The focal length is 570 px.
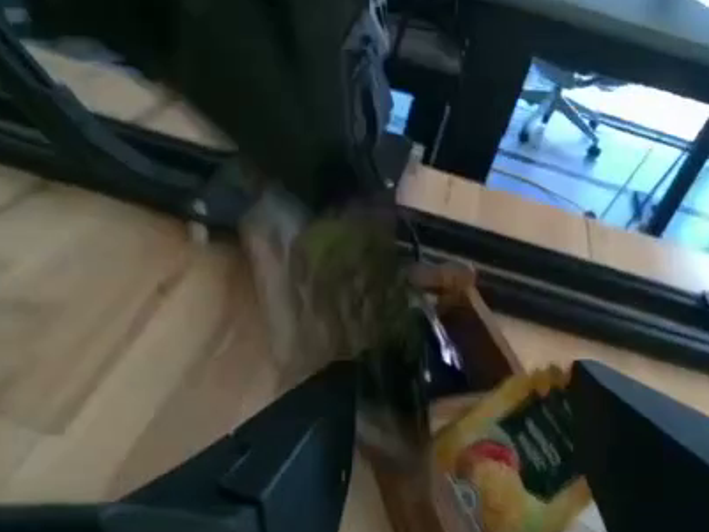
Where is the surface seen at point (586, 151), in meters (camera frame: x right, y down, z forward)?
(1.157, -0.574, 2.773)

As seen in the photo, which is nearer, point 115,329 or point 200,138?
point 115,329

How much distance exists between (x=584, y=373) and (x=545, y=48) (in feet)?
1.966

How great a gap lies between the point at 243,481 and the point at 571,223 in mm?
513

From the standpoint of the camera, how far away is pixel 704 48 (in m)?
0.597

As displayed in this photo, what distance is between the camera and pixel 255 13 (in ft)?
0.344

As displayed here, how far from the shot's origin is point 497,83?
2.105 feet

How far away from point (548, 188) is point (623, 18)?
73.30 inches

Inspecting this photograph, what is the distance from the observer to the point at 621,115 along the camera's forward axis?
3.013 meters

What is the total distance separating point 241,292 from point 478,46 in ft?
1.353

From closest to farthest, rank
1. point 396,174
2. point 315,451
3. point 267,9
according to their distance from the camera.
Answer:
point 315,451
point 267,9
point 396,174

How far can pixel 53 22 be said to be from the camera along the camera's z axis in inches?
4.98

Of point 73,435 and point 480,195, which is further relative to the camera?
point 480,195

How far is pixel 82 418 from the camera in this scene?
279 mm

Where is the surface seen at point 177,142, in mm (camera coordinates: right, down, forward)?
(-136, -96, 470)

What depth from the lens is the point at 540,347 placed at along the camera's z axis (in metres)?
0.377

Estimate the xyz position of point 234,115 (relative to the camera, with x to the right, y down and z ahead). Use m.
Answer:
(-0.021, -0.027, 0.108)

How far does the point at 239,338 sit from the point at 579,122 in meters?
2.974

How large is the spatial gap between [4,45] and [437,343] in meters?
0.322

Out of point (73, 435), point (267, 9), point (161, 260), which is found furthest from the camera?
point (161, 260)

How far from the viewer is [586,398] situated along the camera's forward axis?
9.3 cm

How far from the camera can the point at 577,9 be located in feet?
1.929

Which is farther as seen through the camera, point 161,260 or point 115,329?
point 161,260
